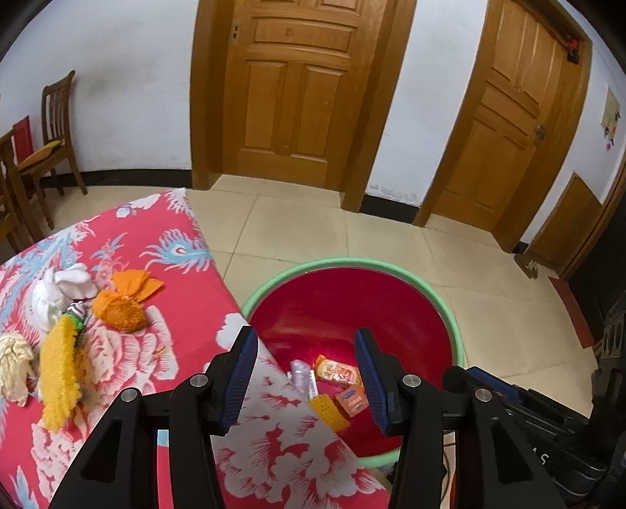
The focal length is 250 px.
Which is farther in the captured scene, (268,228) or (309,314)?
(268,228)

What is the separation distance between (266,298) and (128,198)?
1.468 metres

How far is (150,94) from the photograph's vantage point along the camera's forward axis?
3.001ft

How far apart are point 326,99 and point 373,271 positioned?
1.220 m

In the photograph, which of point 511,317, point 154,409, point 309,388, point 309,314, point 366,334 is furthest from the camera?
point 511,317

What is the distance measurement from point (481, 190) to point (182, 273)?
1.836 metres

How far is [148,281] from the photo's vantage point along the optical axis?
0.647ft

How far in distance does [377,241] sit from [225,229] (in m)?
0.755

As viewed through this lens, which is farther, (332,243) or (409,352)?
(332,243)

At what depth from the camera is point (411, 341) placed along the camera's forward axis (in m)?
0.308

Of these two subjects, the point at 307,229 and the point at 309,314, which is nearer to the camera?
the point at 309,314

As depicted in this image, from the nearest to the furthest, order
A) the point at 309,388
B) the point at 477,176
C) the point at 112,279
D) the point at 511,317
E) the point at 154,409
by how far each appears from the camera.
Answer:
the point at 154,409
the point at 112,279
the point at 309,388
the point at 511,317
the point at 477,176

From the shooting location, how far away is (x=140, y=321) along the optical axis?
0.519ft

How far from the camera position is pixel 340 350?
0.435m

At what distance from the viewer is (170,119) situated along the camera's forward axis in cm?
104.0

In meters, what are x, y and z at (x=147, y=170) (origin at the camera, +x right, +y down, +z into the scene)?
(-1.014, -0.537, 1.225)

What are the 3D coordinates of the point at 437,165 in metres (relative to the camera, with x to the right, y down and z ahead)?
(0.681, -0.492, 1.176)

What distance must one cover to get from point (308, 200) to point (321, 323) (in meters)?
1.110

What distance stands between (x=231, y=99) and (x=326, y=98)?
1.736ft

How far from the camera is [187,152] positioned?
1.188 meters

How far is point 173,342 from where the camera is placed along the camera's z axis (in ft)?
0.553

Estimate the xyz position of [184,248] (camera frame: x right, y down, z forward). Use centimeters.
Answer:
(-14.0, -0.8, 24.6)

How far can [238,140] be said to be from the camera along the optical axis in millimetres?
1342
